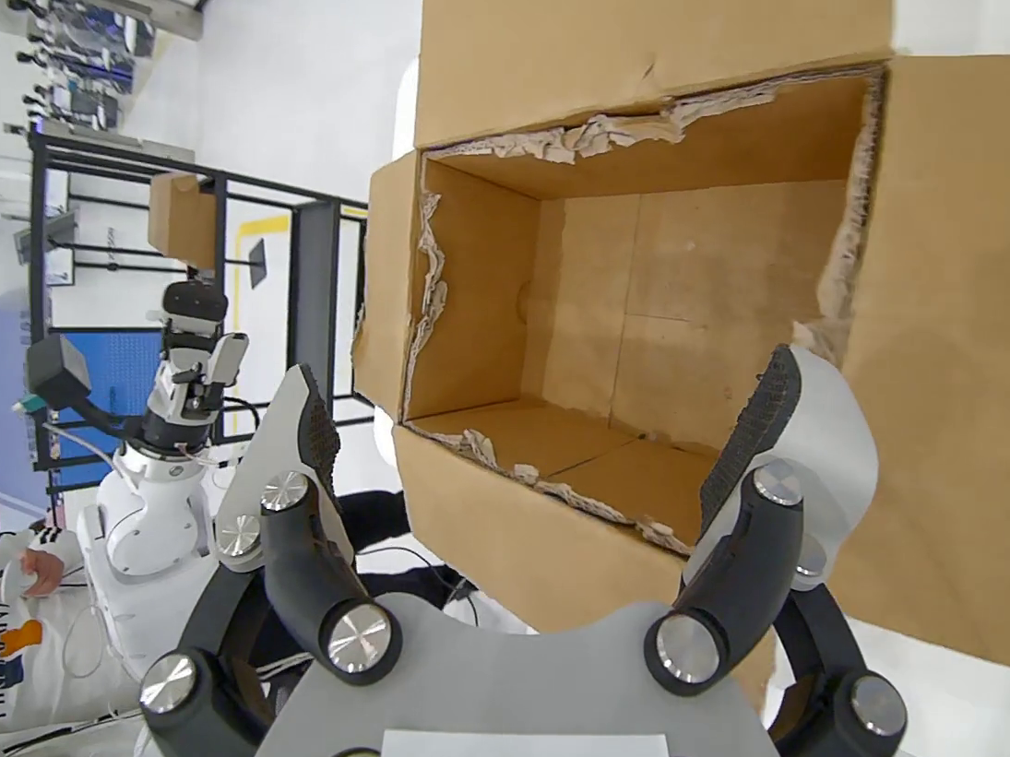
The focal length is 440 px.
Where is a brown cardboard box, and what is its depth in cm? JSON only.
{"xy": [182, 220], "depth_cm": 109.1}
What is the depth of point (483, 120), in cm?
29.6
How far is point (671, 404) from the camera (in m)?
0.378
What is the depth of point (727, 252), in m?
0.344
